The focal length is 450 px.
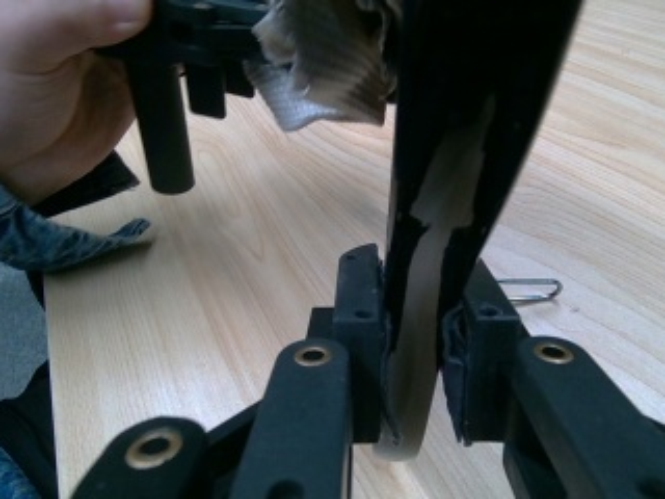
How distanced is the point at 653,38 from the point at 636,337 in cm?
30.9

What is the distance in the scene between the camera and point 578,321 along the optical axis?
7.83 inches

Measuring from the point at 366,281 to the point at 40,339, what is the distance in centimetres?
138.5

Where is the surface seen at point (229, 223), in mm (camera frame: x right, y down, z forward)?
(-67, -17, 304)

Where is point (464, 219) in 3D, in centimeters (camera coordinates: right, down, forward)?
(2.0, -0.4, 6.6)

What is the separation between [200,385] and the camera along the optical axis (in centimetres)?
22.2

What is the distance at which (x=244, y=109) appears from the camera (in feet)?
1.361

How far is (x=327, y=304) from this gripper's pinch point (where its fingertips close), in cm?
13.1

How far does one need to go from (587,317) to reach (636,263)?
4.4 cm

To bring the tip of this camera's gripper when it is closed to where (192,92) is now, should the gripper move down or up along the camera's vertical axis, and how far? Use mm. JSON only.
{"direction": "up", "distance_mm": 75}

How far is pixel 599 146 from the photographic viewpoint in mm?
279

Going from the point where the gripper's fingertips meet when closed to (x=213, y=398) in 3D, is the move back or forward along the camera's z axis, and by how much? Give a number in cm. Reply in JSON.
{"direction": "forward", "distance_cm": 10.4}

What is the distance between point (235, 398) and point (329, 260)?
0.089 m

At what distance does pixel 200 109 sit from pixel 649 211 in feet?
0.781

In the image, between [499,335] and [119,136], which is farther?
[119,136]

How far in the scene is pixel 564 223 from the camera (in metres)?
0.241

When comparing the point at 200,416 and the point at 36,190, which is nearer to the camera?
the point at 200,416

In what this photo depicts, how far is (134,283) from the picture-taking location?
0.929 ft

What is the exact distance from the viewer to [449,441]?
0.176m

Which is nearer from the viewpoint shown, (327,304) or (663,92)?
(327,304)

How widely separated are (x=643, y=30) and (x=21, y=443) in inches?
21.94

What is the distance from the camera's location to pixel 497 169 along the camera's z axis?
58mm

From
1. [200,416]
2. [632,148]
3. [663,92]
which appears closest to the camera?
[200,416]

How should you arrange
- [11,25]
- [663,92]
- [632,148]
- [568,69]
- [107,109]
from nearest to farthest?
[11,25] < [107,109] < [632,148] < [663,92] < [568,69]

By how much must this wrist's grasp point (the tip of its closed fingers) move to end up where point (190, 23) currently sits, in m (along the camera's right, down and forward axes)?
(-0.070, -0.090, 0.059)

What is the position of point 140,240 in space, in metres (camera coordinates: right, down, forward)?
(-0.127, -0.006, 0.311)

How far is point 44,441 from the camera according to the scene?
28.4cm
